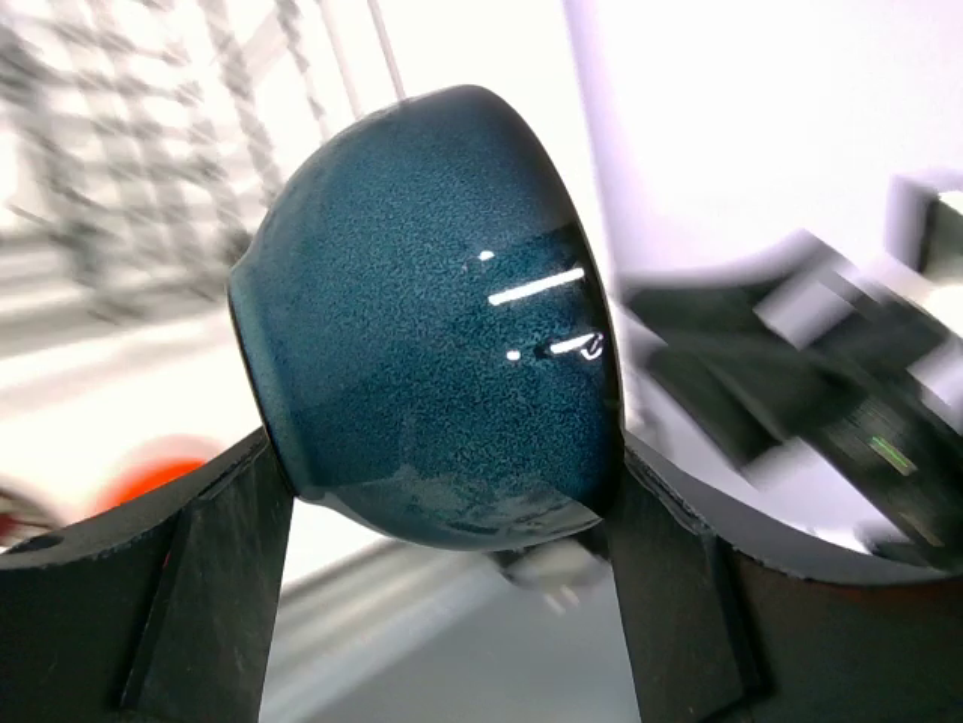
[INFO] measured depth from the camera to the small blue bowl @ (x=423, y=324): 10.8 cm
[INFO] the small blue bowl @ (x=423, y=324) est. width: 7.1 cm
